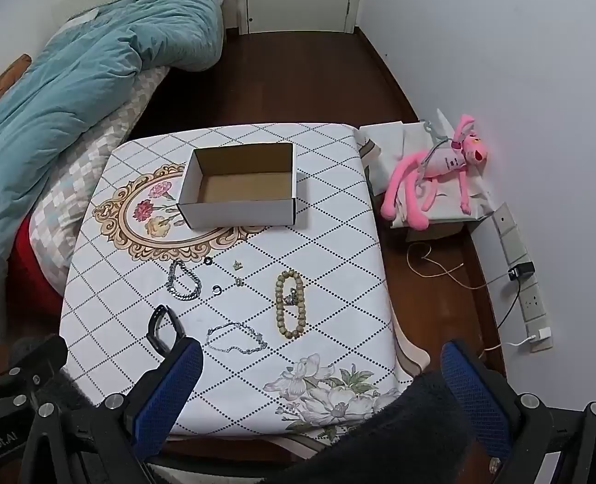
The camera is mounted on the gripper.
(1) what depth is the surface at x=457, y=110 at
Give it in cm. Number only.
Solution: 83.4
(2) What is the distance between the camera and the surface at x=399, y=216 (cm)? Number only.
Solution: 76.9
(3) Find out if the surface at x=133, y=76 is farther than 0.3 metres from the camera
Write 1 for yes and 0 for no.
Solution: 1
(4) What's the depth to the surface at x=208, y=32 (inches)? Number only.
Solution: 41.5
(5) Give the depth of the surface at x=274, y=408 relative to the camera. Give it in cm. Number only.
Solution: 32.6
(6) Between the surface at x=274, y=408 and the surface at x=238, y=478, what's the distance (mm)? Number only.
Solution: 132
